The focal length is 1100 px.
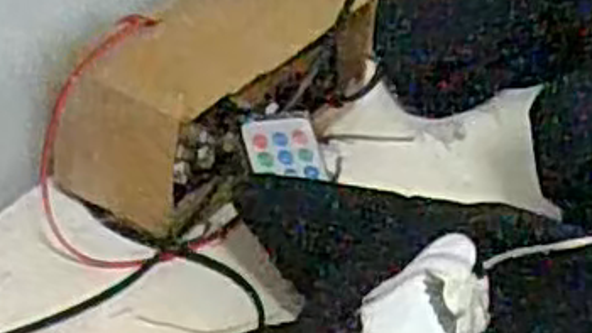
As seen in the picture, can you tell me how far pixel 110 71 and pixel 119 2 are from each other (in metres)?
0.075

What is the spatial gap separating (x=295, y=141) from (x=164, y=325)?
11.8cm

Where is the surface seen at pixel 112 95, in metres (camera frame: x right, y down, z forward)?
(-0.085, -0.033, 0.503)

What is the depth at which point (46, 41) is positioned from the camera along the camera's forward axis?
0.524 m

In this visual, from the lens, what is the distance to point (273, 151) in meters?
0.539

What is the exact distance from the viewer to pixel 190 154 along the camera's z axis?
0.538 meters

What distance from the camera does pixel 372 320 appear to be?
0.344 meters

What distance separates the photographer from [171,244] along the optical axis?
0.530m

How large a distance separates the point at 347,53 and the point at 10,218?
0.690ft

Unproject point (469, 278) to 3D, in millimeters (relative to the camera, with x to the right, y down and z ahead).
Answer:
(57, 37, 367)

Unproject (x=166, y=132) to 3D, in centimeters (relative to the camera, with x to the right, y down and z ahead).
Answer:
(-5.9, -1.5, 49.4)

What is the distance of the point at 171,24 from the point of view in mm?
536

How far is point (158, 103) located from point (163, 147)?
22 mm

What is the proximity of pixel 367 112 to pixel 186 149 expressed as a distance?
14.4cm

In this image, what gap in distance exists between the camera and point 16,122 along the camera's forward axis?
52.1cm

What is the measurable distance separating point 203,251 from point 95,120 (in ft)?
0.267

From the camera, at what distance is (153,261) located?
518 millimetres

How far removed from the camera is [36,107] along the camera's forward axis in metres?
0.531
